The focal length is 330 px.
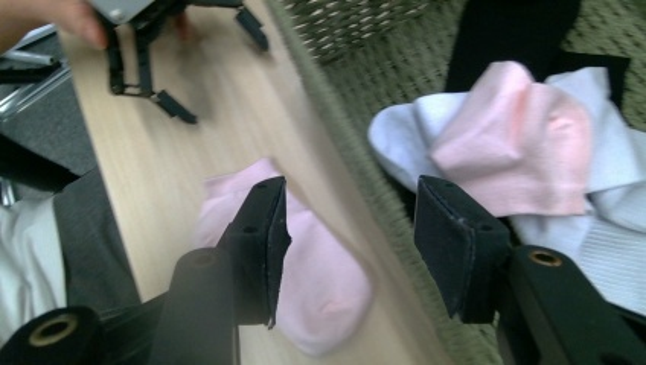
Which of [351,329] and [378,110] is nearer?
[351,329]

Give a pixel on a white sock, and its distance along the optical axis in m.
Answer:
(404, 128), 0.240 m

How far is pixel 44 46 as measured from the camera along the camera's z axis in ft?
4.265

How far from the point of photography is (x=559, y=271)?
0.063m

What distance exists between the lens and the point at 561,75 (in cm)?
23.2

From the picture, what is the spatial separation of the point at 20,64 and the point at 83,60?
1.307 metres

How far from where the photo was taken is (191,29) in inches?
13.15

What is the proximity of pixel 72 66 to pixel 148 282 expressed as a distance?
26.1 cm

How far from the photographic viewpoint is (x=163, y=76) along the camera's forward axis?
0.334m

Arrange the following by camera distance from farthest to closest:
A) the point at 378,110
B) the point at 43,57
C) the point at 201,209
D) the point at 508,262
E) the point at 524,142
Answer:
the point at 43,57 > the point at 201,209 > the point at 378,110 > the point at 524,142 > the point at 508,262

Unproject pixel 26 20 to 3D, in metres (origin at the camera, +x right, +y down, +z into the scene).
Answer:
(-0.260, -0.142, 0.290)

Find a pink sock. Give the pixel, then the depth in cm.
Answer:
(320, 280), 25.9 cm

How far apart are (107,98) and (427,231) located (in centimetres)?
37.0

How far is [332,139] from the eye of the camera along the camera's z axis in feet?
0.923

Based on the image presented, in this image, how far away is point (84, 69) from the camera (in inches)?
14.10

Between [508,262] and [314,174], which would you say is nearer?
[508,262]

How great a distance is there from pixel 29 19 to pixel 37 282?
266mm

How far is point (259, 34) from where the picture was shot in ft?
0.964

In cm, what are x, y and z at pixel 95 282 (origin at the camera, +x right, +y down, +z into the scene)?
(-26.3, 11.6, 38.0)
